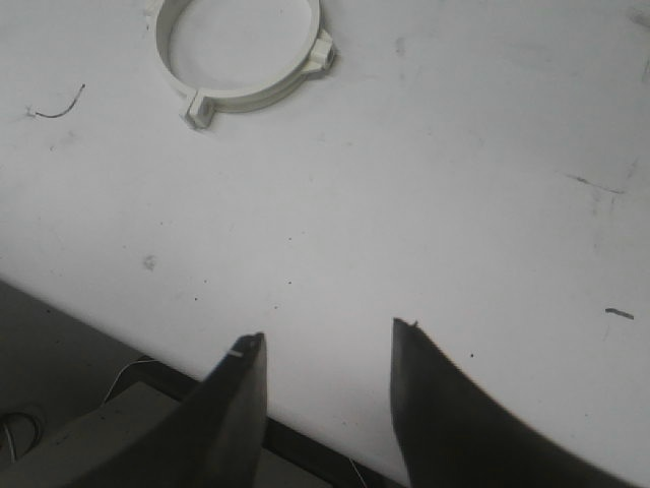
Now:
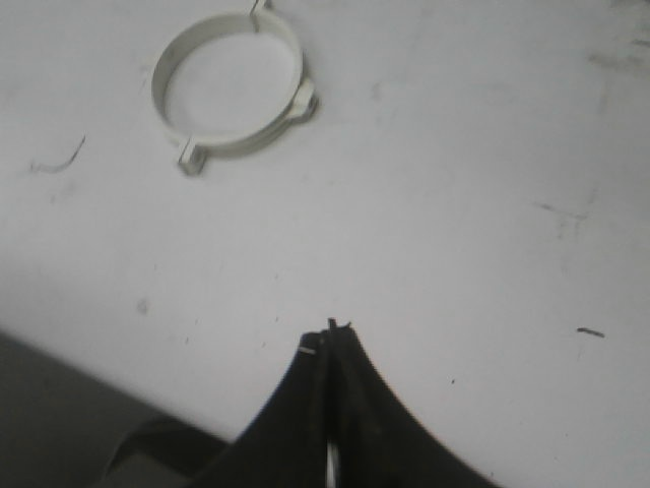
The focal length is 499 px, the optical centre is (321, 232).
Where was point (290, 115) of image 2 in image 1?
[307, 69]
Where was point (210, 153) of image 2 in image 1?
[219, 106]
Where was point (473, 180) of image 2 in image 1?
[502, 147]
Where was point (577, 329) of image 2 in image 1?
[606, 310]
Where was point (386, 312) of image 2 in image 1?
[403, 285]
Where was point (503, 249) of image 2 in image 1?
[530, 223]
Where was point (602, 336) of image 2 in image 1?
[631, 317]
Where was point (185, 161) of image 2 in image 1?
[192, 114]
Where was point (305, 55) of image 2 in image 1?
[323, 4]
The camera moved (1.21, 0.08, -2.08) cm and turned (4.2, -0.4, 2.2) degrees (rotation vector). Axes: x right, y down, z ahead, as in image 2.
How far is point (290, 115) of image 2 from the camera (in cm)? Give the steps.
Same point in image 1: (307, 69)
Lens distortion: small
With the camera's turn undone = (307, 69) rotated by (-4.2, 0.4, -2.2) degrees = (305, 109)
Shift in x = 305 − 290 = 15 px
Pixels from centre = 305 − 321 = -16 px
Depth = (focal length × move right − pixels from centre × move ahead) ÷ shift = (499 × 1.21 − (-16) × (-2.08)) ÷ 15 = (603.79 − 33.28) ÷ 15 = 570.51 ÷ 15 = 38.0 cm
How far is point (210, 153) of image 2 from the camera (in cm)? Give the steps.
Same point in image 1: (219, 106)
Lens distortion: small
With the camera's turn undone = (219, 106) rotated by (-4.2, 0.4, -2.2) degrees = (220, 148)
Shift in x = 220 − 210 = 10 px
Pixels from centre = 220 − 321 = -101 px
Depth = (focal length × move right − pixels from centre × move ahead) ÷ shift = (499 × 1.21 − (-101) × (-2.08)) ÷ 10 = (603.79 − 210.08) ÷ 10 = 393.71 ÷ 10 = 39.4 cm
